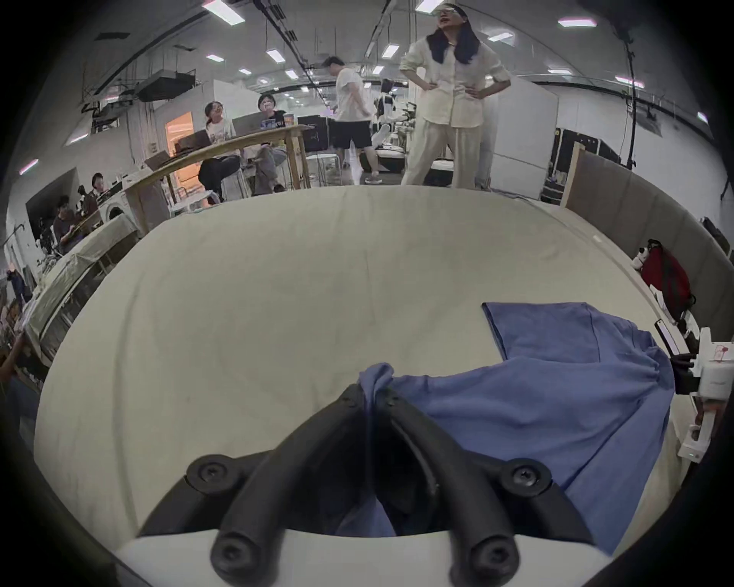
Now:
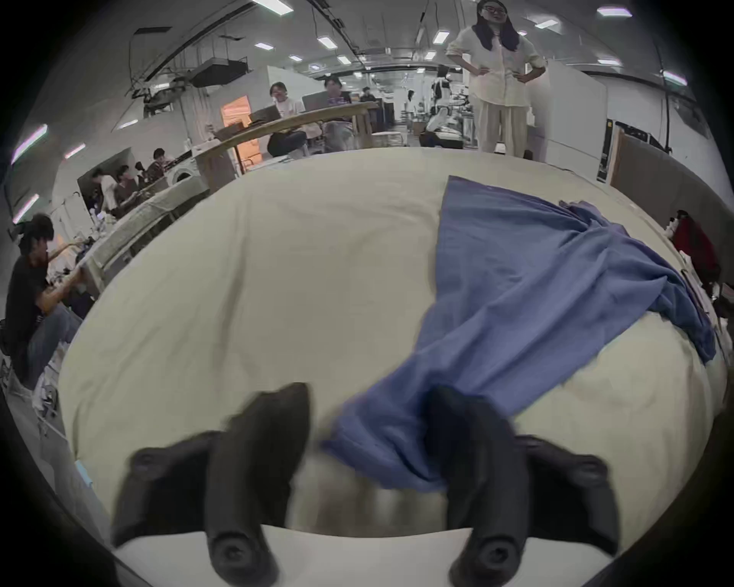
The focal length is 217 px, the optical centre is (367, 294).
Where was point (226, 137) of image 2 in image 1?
[157, 166]
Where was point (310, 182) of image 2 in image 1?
[188, 278]
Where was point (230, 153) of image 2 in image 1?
[162, 183]
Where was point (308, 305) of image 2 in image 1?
out of view
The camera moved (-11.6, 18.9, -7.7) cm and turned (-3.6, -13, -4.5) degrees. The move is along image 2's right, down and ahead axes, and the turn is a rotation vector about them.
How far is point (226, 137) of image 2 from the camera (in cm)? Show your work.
In image 1: (157, 166)
Lens distortion: too large to triangulate
Estimated depth ~ 149.4 cm
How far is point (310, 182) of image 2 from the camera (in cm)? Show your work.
In image 1: (188, 278)
Lens distortion: too large to triangulate
Estimated depth ~ 45.9 cm
